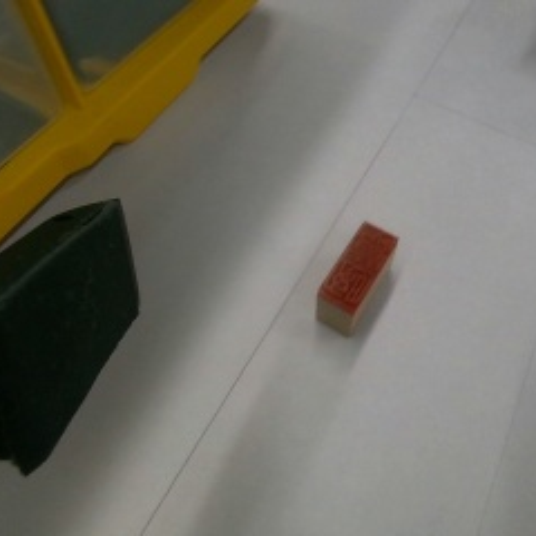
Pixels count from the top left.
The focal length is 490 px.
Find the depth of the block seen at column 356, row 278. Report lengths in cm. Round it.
17
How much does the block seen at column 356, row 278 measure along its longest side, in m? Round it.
0.04
